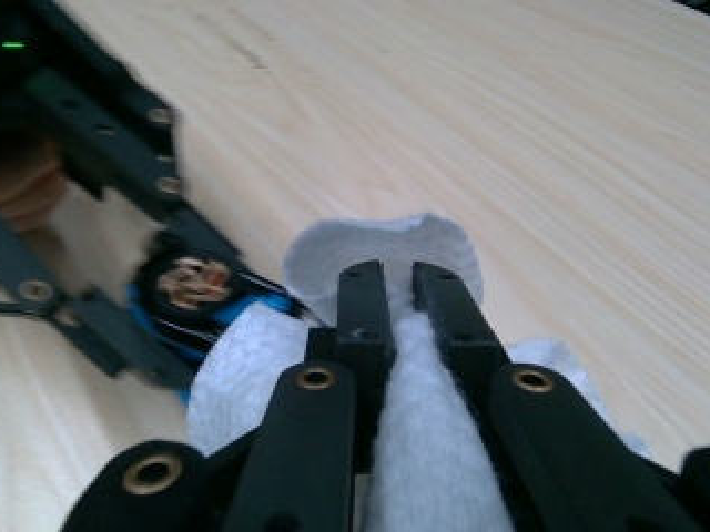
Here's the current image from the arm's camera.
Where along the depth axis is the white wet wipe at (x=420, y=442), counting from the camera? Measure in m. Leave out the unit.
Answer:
0.064
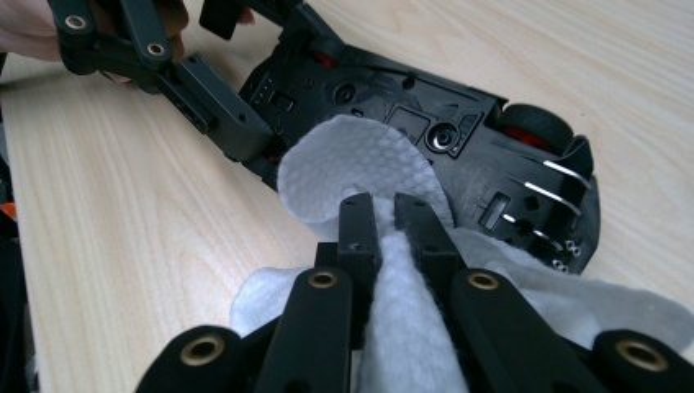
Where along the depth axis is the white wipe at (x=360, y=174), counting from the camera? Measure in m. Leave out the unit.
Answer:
0.116
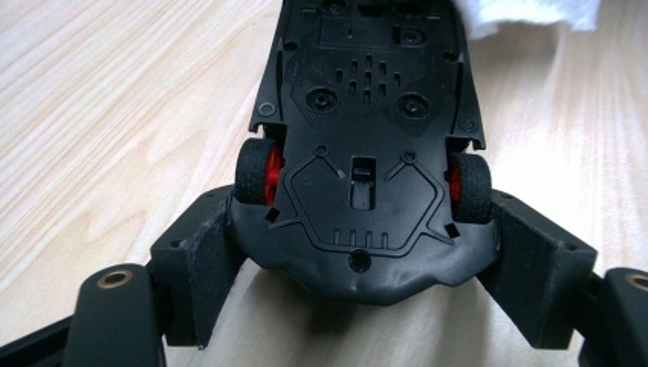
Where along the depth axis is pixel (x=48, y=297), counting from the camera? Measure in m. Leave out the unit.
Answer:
0.113
